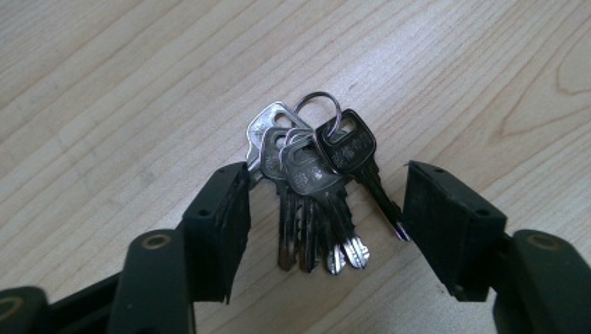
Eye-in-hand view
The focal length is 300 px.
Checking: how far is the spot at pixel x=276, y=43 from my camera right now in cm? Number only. 11.8
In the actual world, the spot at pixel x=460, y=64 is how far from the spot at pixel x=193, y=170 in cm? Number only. 10.9
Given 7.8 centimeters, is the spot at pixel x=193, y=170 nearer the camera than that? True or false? False
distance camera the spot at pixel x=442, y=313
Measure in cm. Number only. 10.6
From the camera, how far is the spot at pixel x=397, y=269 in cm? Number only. 10.8
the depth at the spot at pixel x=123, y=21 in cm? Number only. 12.1
